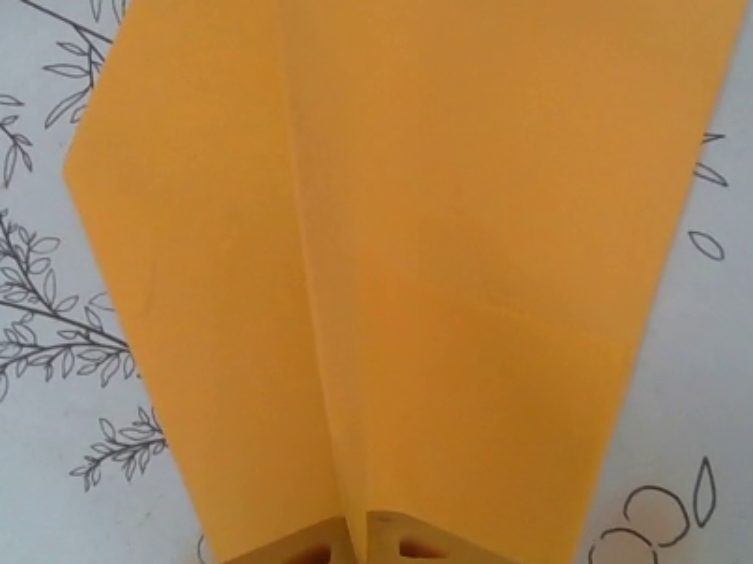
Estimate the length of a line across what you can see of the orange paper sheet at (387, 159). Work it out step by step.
True size ≈ 9.8 cm
Opposite edges: (104, 71), (666, 247)
Size in pixels = √((666 - 104)² + (247 - 71)²) = 589 px
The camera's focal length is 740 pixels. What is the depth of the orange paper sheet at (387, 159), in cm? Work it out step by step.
Distance = focal length × true size / size in pixels = 740 × 9.8 / 589 = 12.3 cm
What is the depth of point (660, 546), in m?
0.104
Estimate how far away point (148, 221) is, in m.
0.121
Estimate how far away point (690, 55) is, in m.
0.114
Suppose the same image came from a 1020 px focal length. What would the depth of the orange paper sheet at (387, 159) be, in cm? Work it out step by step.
Distance = focal length × true size / size in pixels = 1020 × 9.8 / 589 = 17.0 cm
